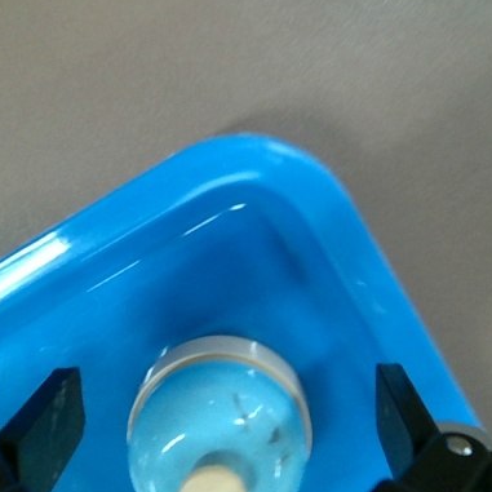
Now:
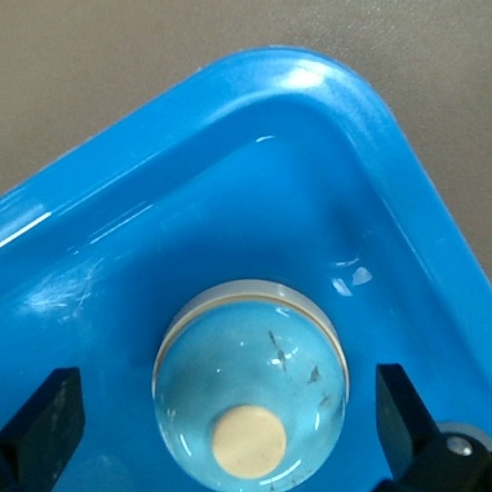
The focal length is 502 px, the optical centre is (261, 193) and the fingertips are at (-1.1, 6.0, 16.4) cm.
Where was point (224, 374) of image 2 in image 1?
[193, 432]
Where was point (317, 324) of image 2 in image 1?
[280, 381]
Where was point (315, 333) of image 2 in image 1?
[277, 391]
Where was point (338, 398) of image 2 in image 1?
[298, 454]
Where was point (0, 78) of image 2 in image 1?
out of view
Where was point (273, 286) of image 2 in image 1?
[240, 342]
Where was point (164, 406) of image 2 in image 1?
[137, 454]
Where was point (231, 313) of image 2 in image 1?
[202, 371]
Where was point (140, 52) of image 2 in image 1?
[121, 123]
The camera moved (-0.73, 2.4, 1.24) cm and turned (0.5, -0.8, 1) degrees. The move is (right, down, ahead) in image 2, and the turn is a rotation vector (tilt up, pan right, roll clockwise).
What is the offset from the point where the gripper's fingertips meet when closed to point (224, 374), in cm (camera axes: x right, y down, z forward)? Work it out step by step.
Same point in image 1: (193, 432)
Lens distortion: small
Corrected for the turn = (193, 432) rotated by (-0.5, 0.8, -1) degrees = (204, 438)
Disparity in y = 438 − 374 = 64 px
Pixels from centre = 438 − 193 = 245 px
Depth = (focal length × move down − pixels from centre × move ahead) / disparity = (502 × 2.4 − 245 × 1.24) / 64 = (1204.8 − 303.8) / 64 = 901 / 64 = 14.1 cm
Right of the camera = (x − centre x) × depth / focal length = (224 − 261) × 14.1 / 502 = -1.0 cm
Down from the camera = (y − centre y) × depth / focal length = (374 − 193) × 14.1 / 502 = 5.1 cm
Offset = (right, down, depth) − fingertips = (-1.0, 5.1, 14.1) − (-1.1, 6.0, 16.4) = (0.1, -0.9, -2.3) cm
If I closed now, would that point be between the fingertips? maybe
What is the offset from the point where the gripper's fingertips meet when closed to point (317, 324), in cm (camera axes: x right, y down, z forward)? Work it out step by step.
Same point in image 1: (280, 381)
Lens distortion: small
Corrected for the turn = (280, 381) rotated by (-0.5, 0.8, -1) degrees = (290, 386)
Disparity in y = 386 − 324 = 62 px
Pixels from centre = 386 − 193 = 193 px
Depth = (focal length × move down − pixels from centre × move ahead) / disparity = (502 × 2.4 − 193 × 1.24) / 62 = (1204.8 − 239.32) / 62 = 965.48 / 62 = 15.6 cm
Right of the camera = (x − centre x) × depth / focal length = (317 − 261) × 15.6 / 502 = 1.7 cm
Down from the camera = (y − centre y) × depth / focal length = (324 − 193) × 15.6 / 502 = 4.1 cm
Offset = (right, down, depth) − fingertips = (1.7, 4.1, 15.6) − (-1.1, 6.0, 16.4) = (2.8, -1.9, -0.8) cm
If I closed now, would that point be between the fingertips? no
